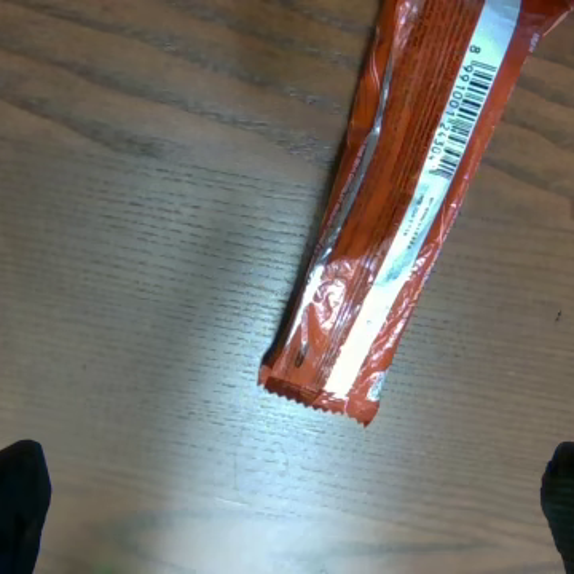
**Horizontal and vertical move so the jaws point at the orange packet?
(a) 1.7 in left, 2.8 in up
(b) 1.7 in right, 2.8 in down
(c) 1.7 in left, 2.8 in down
(d) 1.7 in right, 2.8 in up**
(d)

**Ignoring left-right and up-down, how far ahead of the fingers along the gripper's axis is the orange packet?
(a) 3.0 in
(b) 6.2 in**
(a)

